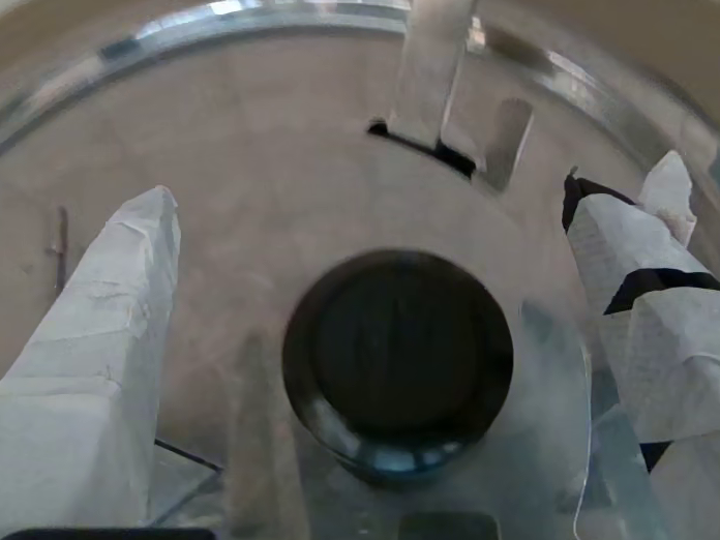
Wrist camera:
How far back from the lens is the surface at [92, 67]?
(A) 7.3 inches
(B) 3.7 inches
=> A
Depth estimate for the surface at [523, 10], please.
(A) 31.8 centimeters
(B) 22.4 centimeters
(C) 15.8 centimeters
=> C
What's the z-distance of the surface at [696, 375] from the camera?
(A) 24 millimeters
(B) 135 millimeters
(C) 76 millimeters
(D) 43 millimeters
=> C
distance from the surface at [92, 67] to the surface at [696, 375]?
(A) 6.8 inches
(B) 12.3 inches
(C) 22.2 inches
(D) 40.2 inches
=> A
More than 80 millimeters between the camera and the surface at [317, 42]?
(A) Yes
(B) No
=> A
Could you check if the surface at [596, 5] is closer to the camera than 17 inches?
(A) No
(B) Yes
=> B
